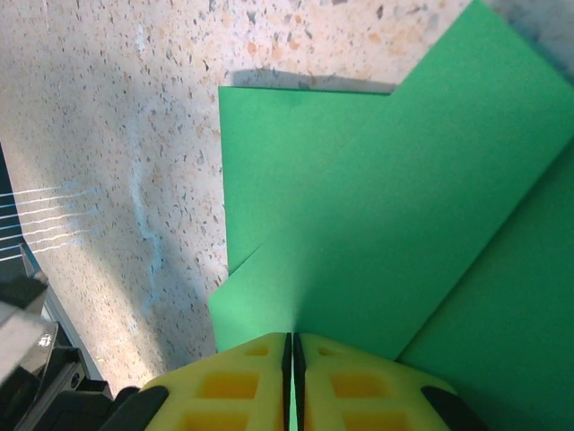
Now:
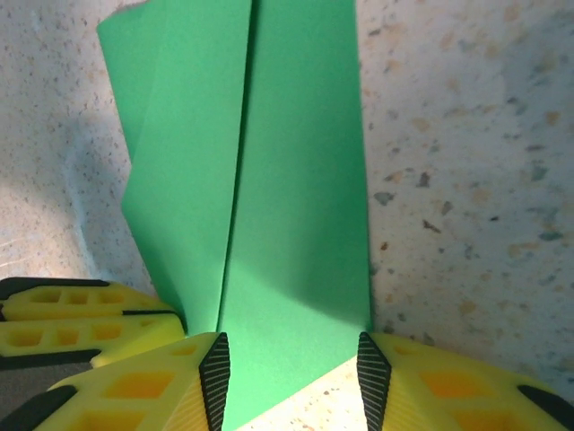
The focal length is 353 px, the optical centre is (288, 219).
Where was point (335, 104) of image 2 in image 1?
out of view
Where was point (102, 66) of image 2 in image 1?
[218, 127]
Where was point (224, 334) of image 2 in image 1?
on the gripper
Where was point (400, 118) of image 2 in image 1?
out of view
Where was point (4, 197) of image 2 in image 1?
[74, 188]
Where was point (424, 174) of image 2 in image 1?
out of view
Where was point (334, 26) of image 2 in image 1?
out of view
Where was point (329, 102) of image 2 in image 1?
out of view
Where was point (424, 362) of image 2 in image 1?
on the gripper
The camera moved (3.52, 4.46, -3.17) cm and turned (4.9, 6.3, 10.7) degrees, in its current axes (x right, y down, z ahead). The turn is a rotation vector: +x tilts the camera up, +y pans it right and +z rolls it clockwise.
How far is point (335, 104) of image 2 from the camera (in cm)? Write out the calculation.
Same point in image 1: out of view, so can't triangulate
Depth by eye ≈ 8.0 cm
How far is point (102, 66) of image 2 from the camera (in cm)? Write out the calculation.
Same point in image 1: (218, 127)
Lens distortion: small
With the camera's turn undone = (218, 127) rotated by (-4.9, -6.3, -10.7) degrees = (165, 174)
Parallax in y = 174 - 66 = 108 px
Pixels from centre = 174 - 219 = -45 px
Depth = (focal length · move down - pixels from centre · move ahead) / parallax = (353 · 4.46 - (-45) · (-3.17)) / 108 = (1574.38 - 142.65) / 108 = 1431.73 / 108 = 13.3 cm
